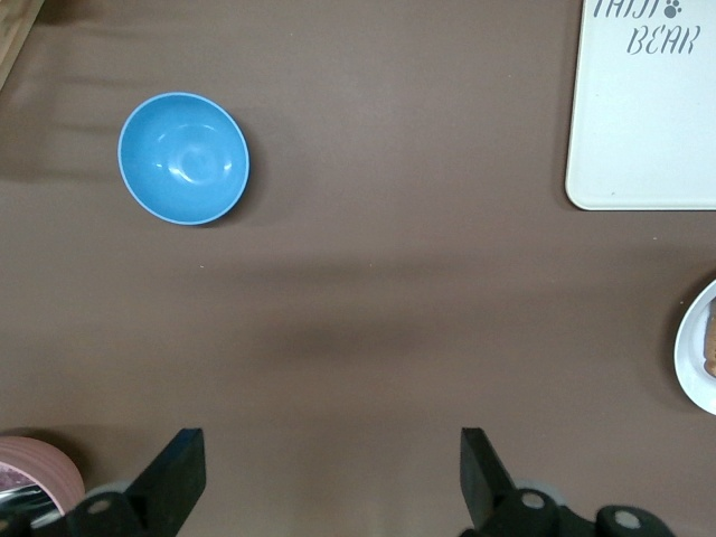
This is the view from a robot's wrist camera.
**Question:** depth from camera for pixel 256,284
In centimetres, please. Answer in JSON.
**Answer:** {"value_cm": 53.6}

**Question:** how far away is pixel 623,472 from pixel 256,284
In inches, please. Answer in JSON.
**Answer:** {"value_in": 23.0}

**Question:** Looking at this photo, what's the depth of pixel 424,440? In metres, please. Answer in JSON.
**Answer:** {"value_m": 0.595}

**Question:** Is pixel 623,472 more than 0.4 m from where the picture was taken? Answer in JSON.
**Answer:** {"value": true}

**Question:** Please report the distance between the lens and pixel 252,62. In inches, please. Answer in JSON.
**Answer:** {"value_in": 18.9}

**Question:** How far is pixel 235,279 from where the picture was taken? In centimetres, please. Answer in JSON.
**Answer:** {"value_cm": 53.3}

